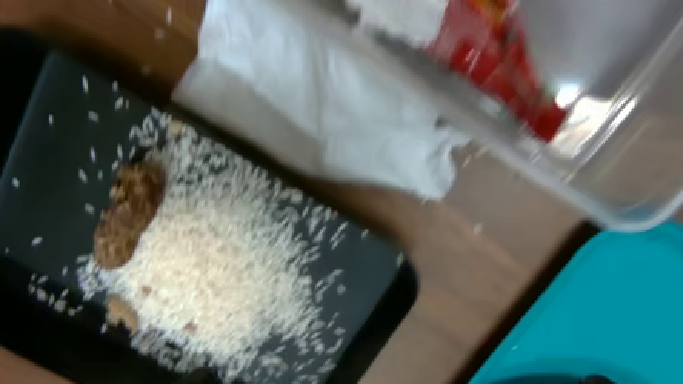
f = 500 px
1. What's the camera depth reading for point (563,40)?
~27.7cm.
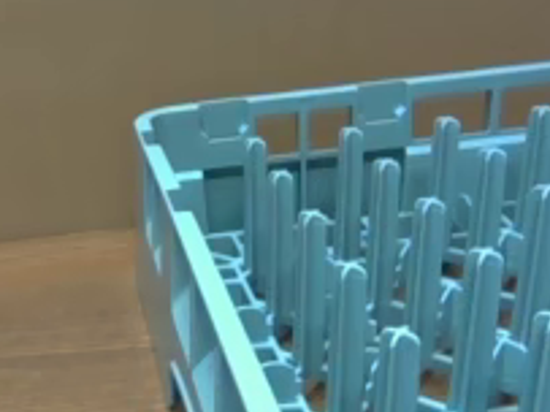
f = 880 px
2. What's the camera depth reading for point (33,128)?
~57.9cm.
